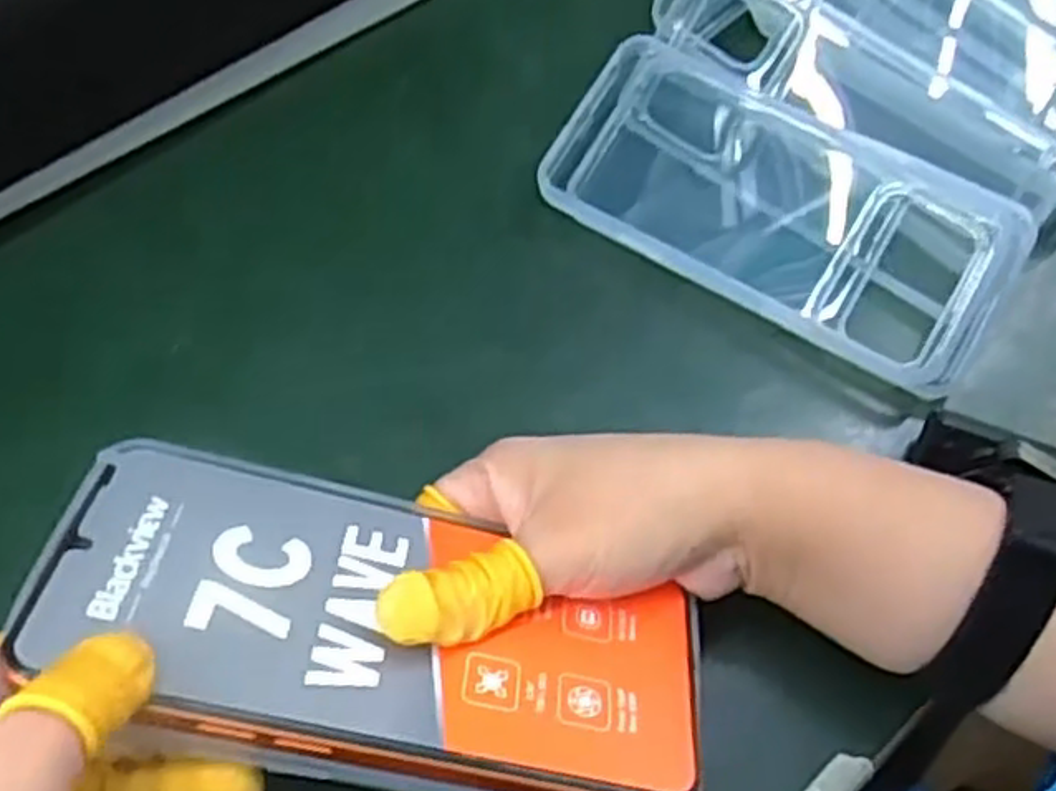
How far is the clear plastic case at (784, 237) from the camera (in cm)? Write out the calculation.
Endpoints: (579, 105), (995, 313)
Actual size ≈ 17.6 cm
Apparent size = √((995 − 579)² + (313 − 105)²) = 465 px
Focal length ≈ 1030 px
Distance from the camera = focal length × actual size ÷ apparent size = 1030 × 17.6 ÷ 465 = 39.0 cm
